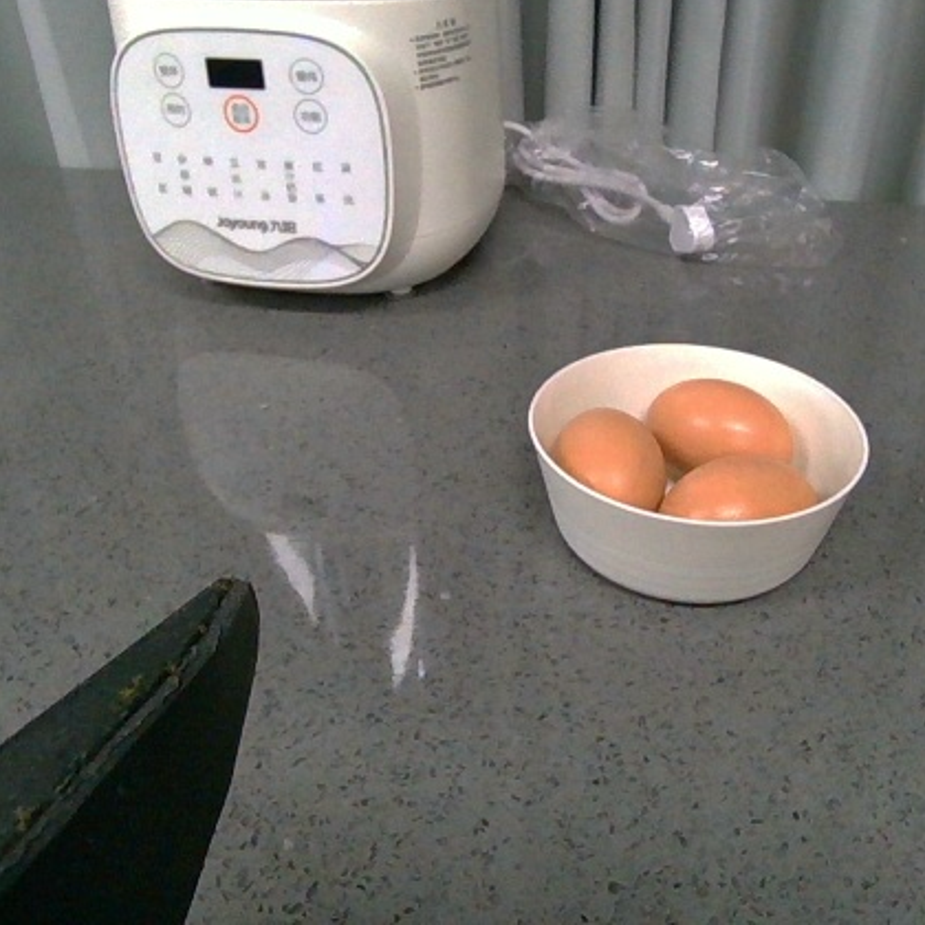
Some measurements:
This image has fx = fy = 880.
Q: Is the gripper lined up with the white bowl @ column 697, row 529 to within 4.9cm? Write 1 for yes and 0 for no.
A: 0
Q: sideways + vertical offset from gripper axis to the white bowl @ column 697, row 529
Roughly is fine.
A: right: 2in, down: 4in
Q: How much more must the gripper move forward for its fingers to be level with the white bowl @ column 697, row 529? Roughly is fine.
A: 5in
